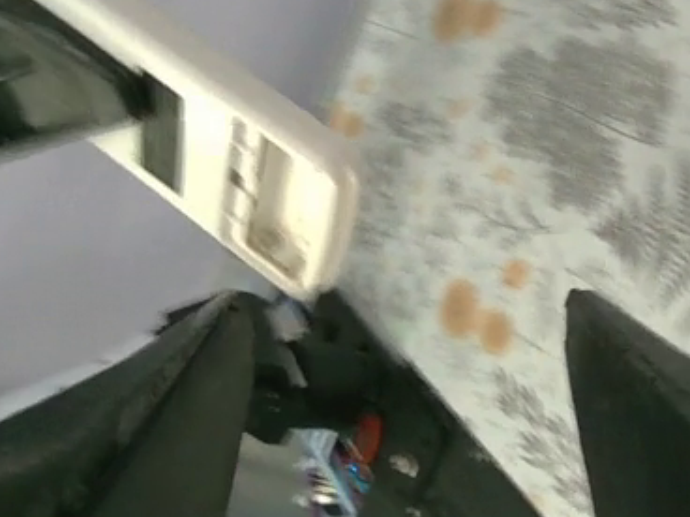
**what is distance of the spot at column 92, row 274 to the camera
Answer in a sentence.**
From the lens, the spot at column 92, row 274 is about 82.2 cm away.

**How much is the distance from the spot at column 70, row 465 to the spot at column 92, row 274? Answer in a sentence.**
The direct distance between the spot at column 70, row 465 and the spot at column 92, row 274 works out to 77.5 cm.

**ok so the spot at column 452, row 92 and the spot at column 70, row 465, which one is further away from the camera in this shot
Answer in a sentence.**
Of the two, the spot at column 452, row 92 and the spot at column 70, row 465, the farther is the spot at column 452, row 92.

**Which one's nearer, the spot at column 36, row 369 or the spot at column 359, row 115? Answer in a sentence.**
When the spot at column 36, row 369 and the spot at column 359, row 115 are compared by distance to the camera, the closer is the spot at column 359, row 115.

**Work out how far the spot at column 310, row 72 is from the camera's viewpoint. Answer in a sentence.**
The distance from the camera to the spot at column 310, row 72 is 80.8 cm.

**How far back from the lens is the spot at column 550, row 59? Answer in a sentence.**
Seen from the camera, the spot at column 550, row 59 lies at a depth of 49.2 cm.

